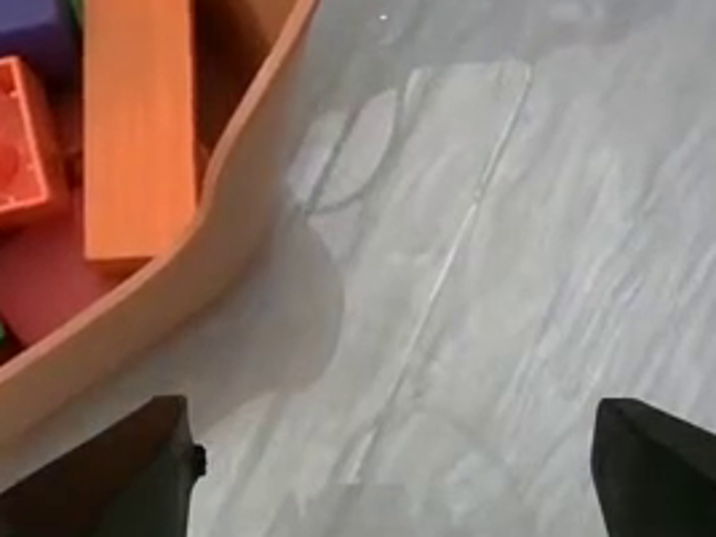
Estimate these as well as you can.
Seen from the camera, pixel [447, 444] lies further off than pixel [110, 527] by about 15cm.
The distance from the camera to pixel [562, 527] is 22cm.
Comparing pixel [661, 527] and pixel [463, 460], the more distant object is pixel [463, 460].
The Euclidean distance from pixel [121, 404] to pixel [447, 444] measures 9cm.
Pixel [562, 527] lies at a distance from pixel [110, 527] of about 17cm.
